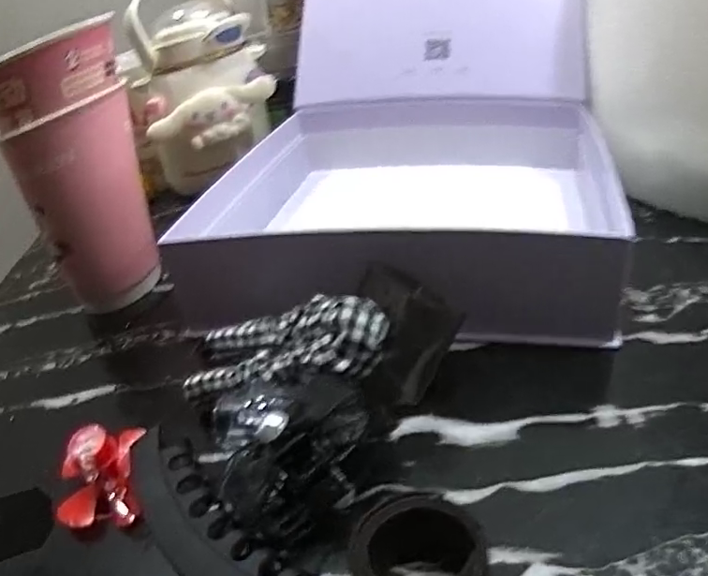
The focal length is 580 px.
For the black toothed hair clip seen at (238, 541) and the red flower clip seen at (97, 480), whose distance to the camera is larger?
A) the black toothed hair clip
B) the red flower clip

B) the red flower clip

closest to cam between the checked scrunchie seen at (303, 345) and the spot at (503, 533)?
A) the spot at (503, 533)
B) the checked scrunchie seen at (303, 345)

A) the spot at (503, 533)

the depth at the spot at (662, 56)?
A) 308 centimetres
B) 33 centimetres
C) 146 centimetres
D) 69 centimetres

B) 33 centimetres

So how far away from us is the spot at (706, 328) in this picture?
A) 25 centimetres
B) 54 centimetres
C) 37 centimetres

A) 25 centimetres

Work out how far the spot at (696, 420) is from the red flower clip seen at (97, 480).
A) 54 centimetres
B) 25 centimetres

B) 25 centimetres

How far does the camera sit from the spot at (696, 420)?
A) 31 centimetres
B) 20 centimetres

B) 20 centimetres

